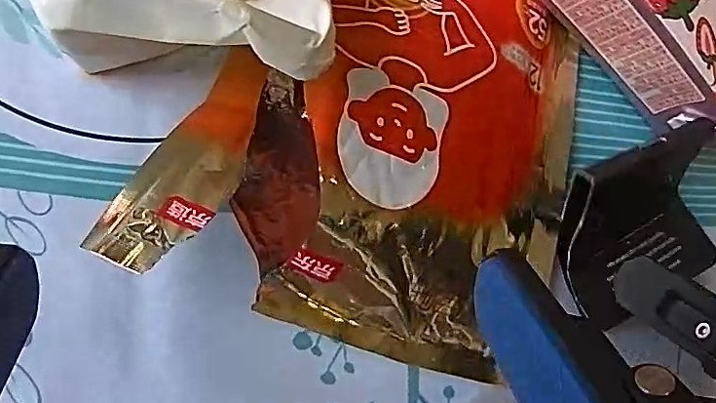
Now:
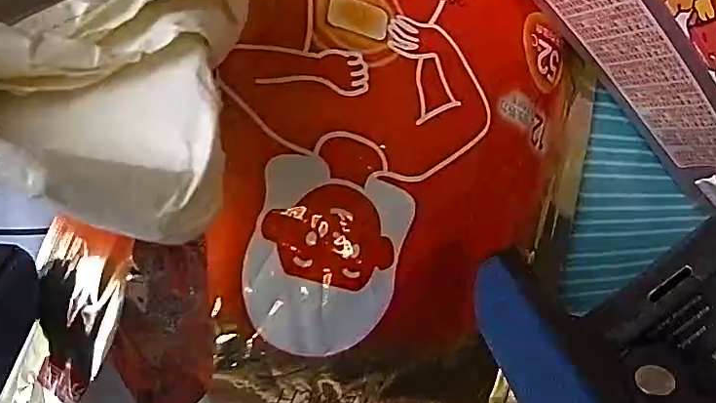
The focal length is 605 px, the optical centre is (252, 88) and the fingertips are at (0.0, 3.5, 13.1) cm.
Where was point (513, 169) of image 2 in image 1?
[517, 92]
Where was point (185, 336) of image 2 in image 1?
[289, 189]
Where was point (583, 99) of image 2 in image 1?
[568, 62]
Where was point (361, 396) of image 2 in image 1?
[411, 254]
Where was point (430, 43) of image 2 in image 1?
[449, 6]
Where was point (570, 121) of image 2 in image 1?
[560, 75]
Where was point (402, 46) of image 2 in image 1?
[431, 6]
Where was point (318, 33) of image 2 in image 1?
out of view
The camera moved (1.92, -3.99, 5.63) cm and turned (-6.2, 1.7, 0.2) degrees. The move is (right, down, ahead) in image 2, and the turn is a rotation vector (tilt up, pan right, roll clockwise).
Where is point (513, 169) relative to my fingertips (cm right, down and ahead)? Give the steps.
Same point in image 1: (517, 92)
Lens distortion: noticeable, but triangulation still works here
Without the rotation = (517, 92) rotated by (6.2, -1.7, -0.2) degrees = (497, 26)
Shift in y = 26 - 169 = -143 px
Pixels from centre = 26 - 88 = -62 px
Depth = (focal length * move down - pixels from centre * move ahead) / shift = (605 * (-3.99) - (-62) * 5.63) / (-143) = (-2413.95 - (-349.06)) / (-143) = -2064.89 / (-143) = 14.4 cm
Right of the camera: about 6.7 cm
Down from the camera: about 2.1 cm
Offset = (right, down, depth) - fingertips = (6.7, 2.1, 14.4) - (0.0, 3.5, 13.1) = (6.7, -1.4, 1.3) cm
If I closed now, would that point be between the fingertips? no
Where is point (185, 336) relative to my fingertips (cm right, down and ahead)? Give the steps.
Same point in image 1: (289, 189)
Lens distortion: noticeable, but triangulation still works here
Without the rotation = (289, 189) rotated by (6.2, -1.7, -0.2) degrees = (271, 122)
Shift in y = 122 - 336 = -214 px
Pixels from centre = 122 - 88 = 34 px
Depth = (focal length * move down - pixels from centre * move ahead) / shift = (605 * (-3.99) - 34 * 5.63) / (-214) = (-2413.95 - 191.42) / (-214) = -2605.37 / (-214) = 12.2 cm
Right of the camera: about -1.4 cm
Down from the camera: about 5.3 cm
Offset = (right, down, depth) - fingertips = (-1.4, 5.3, 12.2) - (0.0, 3.5, 13.1) = (-1.4, 1.8, -0.9) cm
If I closed now, would that point be between the fingertips? maybe
